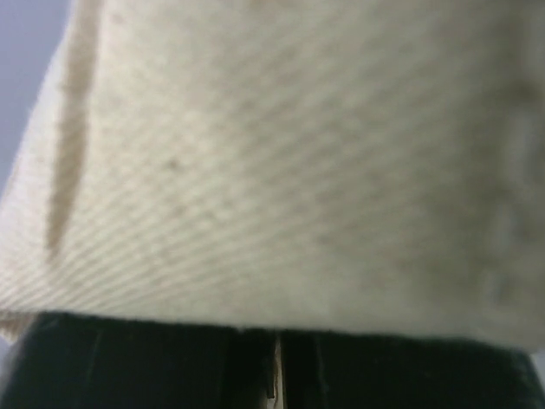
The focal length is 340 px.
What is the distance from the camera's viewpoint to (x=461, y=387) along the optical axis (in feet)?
0.095

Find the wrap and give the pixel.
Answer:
[282, 169]

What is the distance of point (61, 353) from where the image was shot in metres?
0.032

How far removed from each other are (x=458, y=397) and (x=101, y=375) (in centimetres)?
3.2

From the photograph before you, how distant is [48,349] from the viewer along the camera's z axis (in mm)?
32

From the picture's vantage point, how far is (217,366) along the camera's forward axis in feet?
0.132

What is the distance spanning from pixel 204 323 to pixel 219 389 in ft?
0.045

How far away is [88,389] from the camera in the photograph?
0.030 metres

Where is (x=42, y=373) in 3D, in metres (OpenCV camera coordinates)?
(-0.021, 0.015, 0.031)

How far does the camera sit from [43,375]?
31 mm

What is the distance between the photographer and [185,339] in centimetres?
3.3

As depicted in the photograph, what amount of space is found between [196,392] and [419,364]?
21 millimetres

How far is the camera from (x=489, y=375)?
0.099ft

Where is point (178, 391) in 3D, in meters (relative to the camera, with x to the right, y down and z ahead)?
(-0.008, 0.016, 0.030)
